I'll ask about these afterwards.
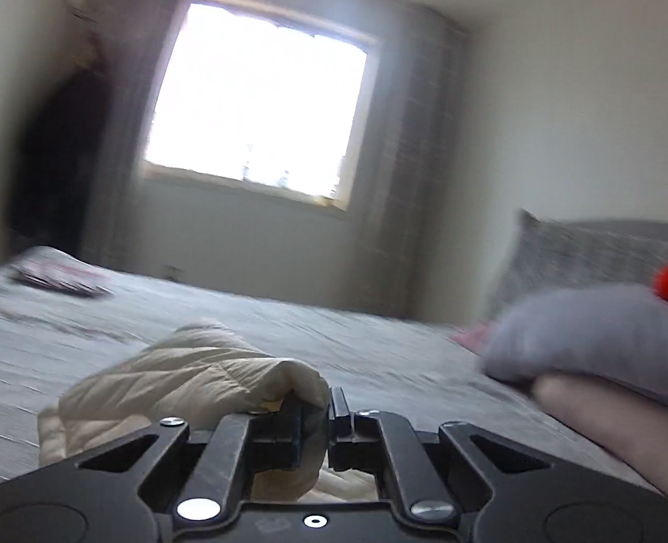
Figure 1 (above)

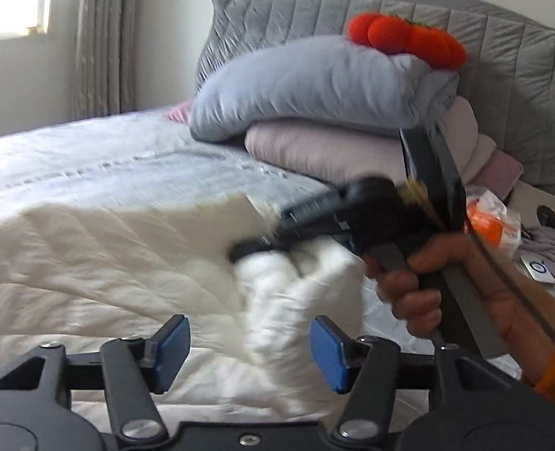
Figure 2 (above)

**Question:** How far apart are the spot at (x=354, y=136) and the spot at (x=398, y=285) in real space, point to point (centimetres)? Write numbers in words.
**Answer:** Sixty-six centimetres.

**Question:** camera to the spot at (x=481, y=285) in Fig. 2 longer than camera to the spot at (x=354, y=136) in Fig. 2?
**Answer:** No.

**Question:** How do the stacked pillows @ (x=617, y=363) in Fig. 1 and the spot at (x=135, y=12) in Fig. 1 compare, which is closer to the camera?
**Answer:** The stacked pillows @ (x=617, y=363) in Fig. 1.

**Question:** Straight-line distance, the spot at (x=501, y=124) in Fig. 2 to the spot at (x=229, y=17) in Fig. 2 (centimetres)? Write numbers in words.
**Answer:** One hundred thirty-five centimetres.

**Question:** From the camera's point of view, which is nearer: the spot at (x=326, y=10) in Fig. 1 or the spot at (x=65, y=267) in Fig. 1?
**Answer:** The spot at (x=65, y=267) in Fig. 1.

